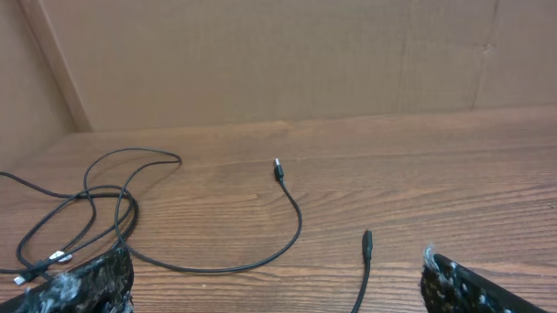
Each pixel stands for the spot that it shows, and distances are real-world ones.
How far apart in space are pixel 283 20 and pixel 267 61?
79 mm

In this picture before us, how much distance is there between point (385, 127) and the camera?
551 mm

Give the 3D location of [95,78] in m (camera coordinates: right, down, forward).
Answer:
(-0.382, -0.164, 0.623)

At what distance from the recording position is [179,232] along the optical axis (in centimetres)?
35.9

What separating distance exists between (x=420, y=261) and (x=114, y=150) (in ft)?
1.839

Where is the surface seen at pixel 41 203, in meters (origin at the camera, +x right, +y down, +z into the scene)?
(-0.359, 0.072, 0.448)

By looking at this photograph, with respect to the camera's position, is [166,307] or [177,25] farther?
[177,25]

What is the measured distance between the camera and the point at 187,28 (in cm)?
55.9

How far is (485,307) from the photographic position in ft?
0.217

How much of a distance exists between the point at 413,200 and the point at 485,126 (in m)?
0.266

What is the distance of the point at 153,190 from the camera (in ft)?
1.463

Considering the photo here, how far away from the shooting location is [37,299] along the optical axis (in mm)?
61

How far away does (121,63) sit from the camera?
0.602 metres

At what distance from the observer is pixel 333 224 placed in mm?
344

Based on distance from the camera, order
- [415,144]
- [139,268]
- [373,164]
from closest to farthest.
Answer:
1. [139,268]
2. [373,164]
3. [415,144]

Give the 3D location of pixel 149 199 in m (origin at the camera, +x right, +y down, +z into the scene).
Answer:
(-0.185, 0.061, 0.428)

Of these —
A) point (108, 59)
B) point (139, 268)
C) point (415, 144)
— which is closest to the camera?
point (139, 268)

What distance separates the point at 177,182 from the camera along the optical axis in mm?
460

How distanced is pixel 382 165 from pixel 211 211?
25.5 cm

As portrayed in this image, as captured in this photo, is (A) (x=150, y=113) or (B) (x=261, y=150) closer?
(B) (x=261, y=150)

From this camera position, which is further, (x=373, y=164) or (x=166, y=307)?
(x=373, y=164)

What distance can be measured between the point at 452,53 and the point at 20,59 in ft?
2.708

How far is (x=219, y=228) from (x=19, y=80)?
545mm
